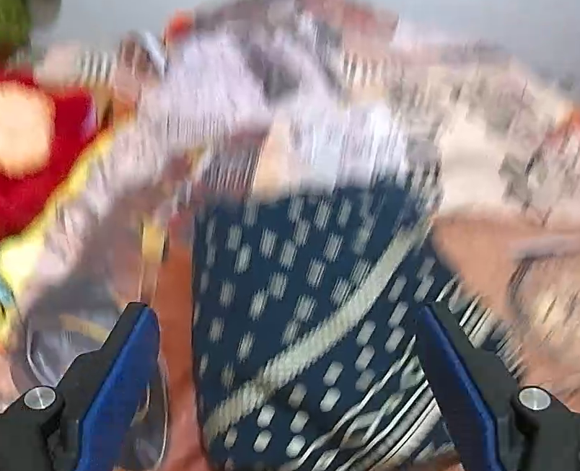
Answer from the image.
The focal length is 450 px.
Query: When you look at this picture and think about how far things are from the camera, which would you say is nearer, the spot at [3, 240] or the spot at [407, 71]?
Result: spot at [3, 240]
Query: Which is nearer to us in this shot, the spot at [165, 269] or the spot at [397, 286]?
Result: spot at [397, 286]
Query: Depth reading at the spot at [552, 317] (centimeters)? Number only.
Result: 35.0
